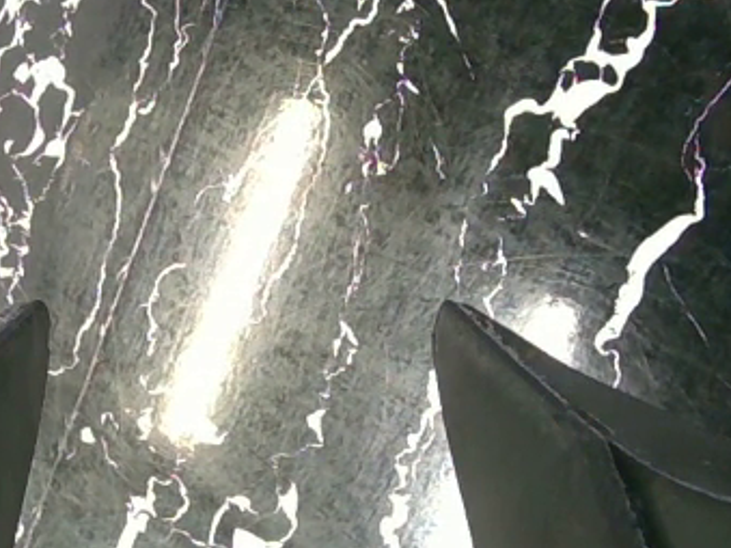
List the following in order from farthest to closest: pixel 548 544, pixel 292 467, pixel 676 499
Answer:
pixel 292 467, pixel 548 544, pixel 676 499

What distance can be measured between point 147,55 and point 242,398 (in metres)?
0.132

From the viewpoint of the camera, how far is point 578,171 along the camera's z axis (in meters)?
0.264

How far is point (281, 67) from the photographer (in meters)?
0.286

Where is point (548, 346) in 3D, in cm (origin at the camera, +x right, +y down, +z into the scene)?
(5.6, 2.2, 27.6)

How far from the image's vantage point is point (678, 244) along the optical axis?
10.21 inches

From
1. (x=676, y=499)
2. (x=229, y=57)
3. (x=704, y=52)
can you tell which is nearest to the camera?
(x=676, y=499)

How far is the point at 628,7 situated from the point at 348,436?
166 mm

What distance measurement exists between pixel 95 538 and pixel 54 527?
0.84 inches

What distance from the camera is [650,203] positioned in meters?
0.259

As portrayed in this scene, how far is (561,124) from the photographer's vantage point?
0.263m

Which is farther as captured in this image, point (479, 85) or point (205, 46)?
point (205, 46)

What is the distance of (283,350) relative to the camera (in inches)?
12.00

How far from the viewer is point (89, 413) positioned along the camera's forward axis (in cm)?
33.7

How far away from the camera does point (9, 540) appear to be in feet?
0.408

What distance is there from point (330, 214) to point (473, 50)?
0.071m

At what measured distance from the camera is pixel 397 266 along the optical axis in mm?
286

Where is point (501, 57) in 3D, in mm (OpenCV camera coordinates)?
(41, -67, 264)

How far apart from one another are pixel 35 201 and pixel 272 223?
106 mm

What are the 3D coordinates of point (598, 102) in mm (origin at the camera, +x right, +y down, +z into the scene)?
(68, -51, 258)

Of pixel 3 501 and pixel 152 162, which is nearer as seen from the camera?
pixel 3 501

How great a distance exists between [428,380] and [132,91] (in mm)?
150

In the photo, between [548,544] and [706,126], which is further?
[706,126]
